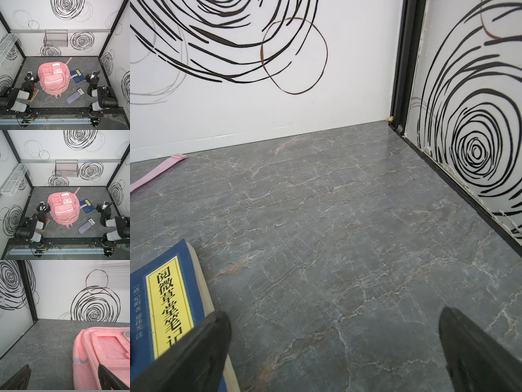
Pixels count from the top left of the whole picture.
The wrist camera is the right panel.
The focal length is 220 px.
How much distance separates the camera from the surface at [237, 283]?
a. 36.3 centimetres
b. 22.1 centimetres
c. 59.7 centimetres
b
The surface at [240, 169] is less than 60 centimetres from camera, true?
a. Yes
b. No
a
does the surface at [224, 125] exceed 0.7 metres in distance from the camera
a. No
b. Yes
a
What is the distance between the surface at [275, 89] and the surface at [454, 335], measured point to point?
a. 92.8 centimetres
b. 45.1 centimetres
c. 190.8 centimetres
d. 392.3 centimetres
b
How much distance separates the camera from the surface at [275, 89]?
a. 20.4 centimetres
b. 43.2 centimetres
b
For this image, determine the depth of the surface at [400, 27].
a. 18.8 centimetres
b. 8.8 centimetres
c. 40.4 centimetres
c
